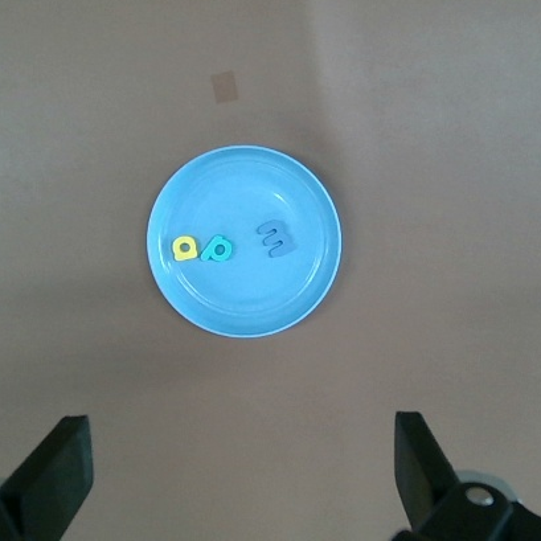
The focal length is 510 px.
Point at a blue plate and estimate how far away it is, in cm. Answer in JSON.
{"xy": [254, 269], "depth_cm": 54.5}
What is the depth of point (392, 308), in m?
0.56
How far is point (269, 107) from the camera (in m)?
0.53
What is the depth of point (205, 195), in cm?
53.6
